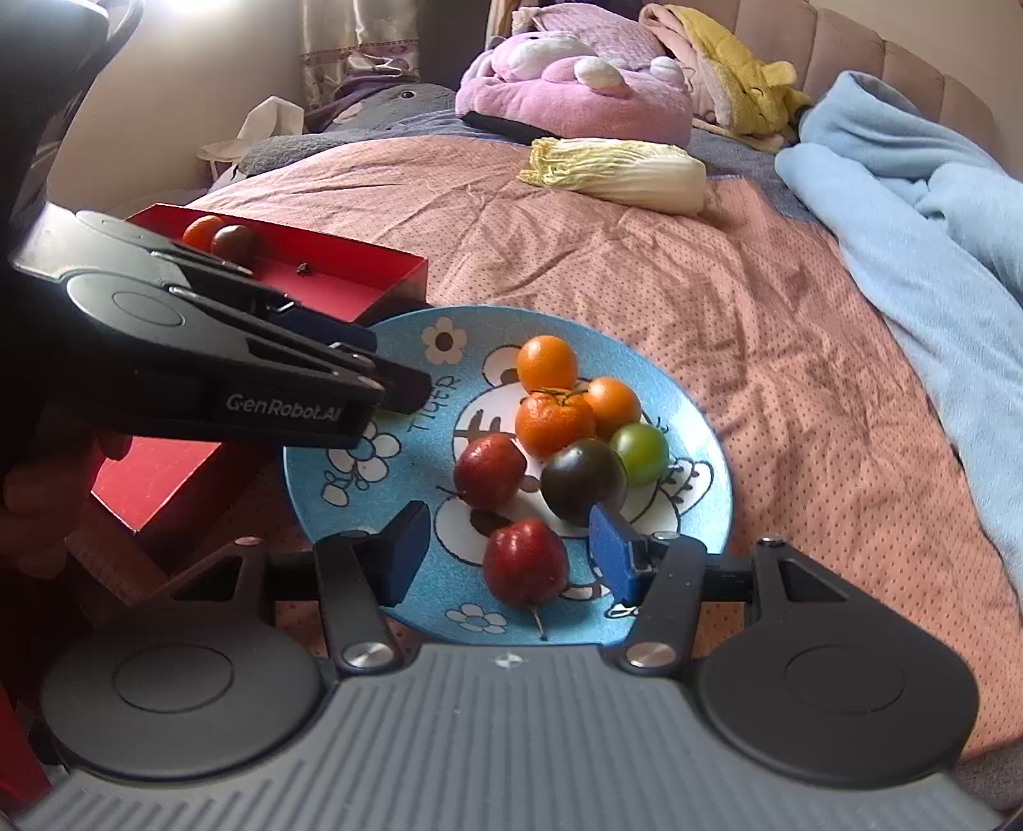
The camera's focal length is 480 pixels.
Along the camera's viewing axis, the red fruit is 162 millimetres out.
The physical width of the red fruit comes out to 33 millimetres.
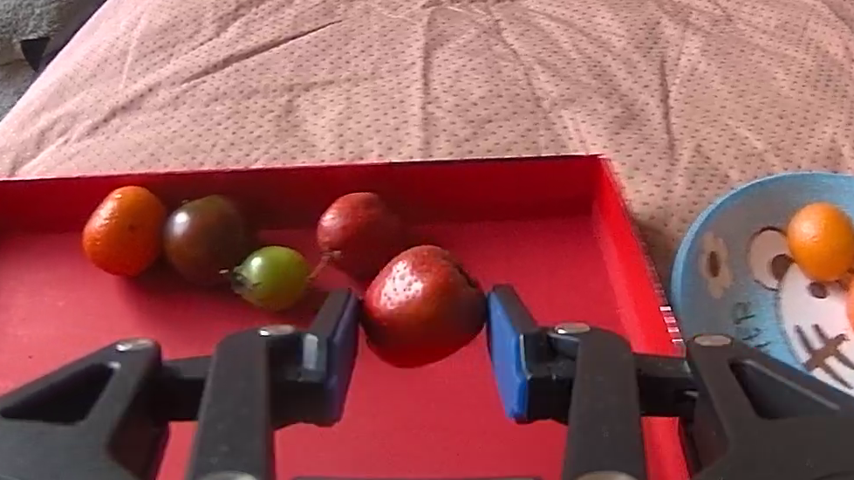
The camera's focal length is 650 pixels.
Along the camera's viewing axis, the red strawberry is 138 millimetres out.
